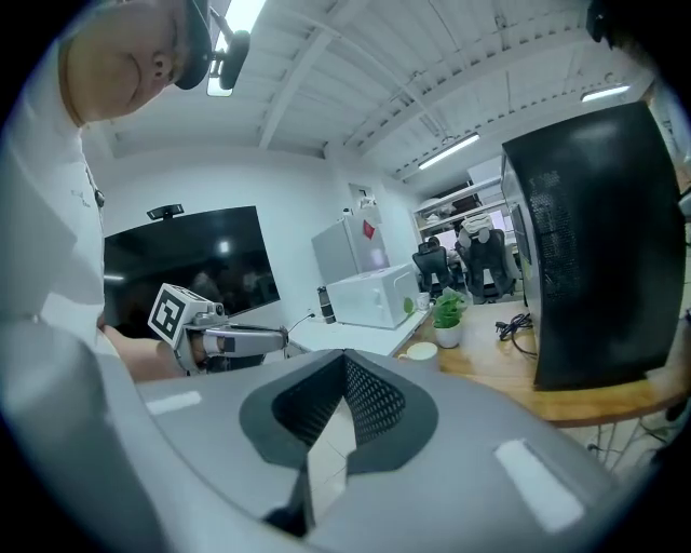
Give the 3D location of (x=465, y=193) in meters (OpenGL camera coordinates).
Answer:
(2.342, 1.568, -2.621)

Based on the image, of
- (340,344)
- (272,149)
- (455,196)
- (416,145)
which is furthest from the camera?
(455,196)

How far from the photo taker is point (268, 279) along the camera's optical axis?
1056mm

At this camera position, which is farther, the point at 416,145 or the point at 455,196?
the point at 455,196

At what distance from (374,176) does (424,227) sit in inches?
62.49

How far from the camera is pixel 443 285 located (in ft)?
7.418

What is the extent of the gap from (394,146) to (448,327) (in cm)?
317.4

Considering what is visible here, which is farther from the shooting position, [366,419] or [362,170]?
[362,170]

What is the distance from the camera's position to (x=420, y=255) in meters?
2.306

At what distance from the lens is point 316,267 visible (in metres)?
1.730

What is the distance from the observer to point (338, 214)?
205.0 centimetres

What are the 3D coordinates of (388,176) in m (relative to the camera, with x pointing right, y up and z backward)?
(0.885, 2.090, -3.176)

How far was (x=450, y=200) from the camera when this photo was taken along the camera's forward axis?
2952 mm

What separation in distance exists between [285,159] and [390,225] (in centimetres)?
179.5

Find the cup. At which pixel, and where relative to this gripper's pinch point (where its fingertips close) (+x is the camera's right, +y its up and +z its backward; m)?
(422, 351), offset (0.207, -0.155, -0.281)

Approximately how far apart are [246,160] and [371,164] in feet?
6.682

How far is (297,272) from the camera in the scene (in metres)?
1.586

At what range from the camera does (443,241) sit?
8.810ft
